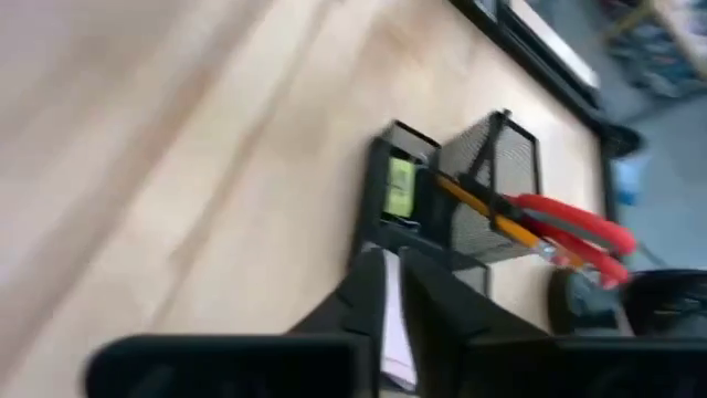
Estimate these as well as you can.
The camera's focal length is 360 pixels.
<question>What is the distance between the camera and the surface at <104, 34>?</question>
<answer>Around 22.6 centimeters</answer>
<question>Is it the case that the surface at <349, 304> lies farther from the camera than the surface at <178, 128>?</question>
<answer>No</answer>
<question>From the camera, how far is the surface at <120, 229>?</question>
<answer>Around 20.3 centimeters</answer>
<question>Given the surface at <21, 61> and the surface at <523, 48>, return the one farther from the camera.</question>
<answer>The surface at <523, 48></answer>
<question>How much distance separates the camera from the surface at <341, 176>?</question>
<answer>Around 30.1 centimeters</answer>
